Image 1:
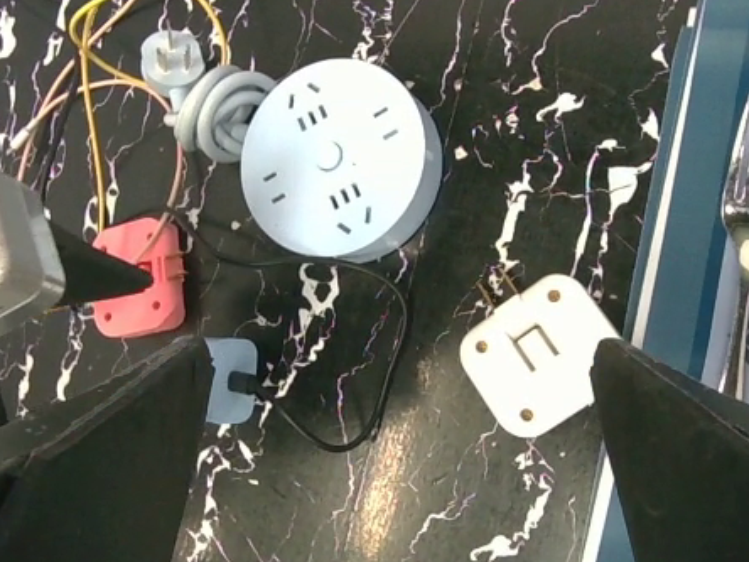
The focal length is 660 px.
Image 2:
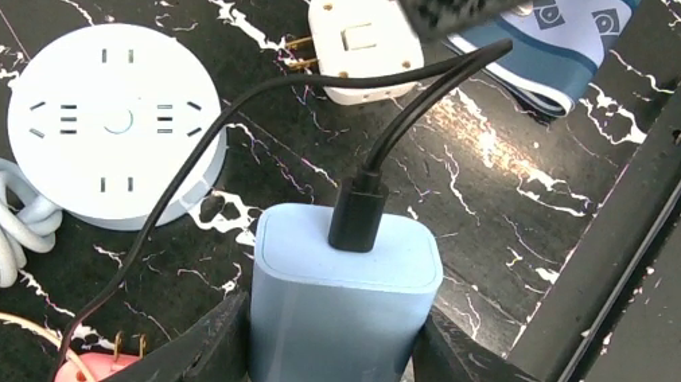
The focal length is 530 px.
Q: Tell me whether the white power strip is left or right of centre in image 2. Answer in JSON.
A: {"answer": "left"}
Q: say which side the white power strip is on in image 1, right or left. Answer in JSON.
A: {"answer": "right"}
